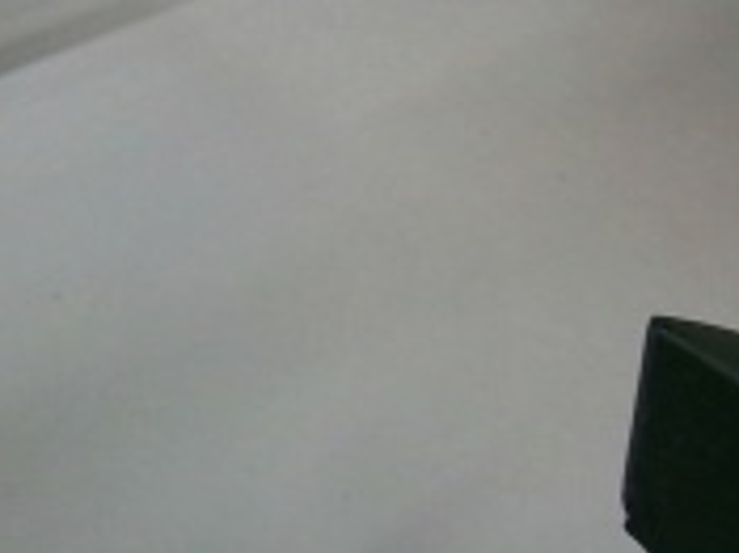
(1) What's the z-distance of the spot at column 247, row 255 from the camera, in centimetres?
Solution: Close to 19.6 cm.
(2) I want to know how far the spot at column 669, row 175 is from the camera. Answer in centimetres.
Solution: Roughly 23.5 cm.
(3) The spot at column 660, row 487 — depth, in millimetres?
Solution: About 99 mm from the camera.
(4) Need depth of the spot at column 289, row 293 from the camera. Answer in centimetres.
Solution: The spot at column 289, row 293 sits about 19.1 cm away.
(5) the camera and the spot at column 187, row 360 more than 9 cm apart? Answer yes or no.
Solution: yes
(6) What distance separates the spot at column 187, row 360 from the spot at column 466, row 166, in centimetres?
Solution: Just about 8.7 cm.
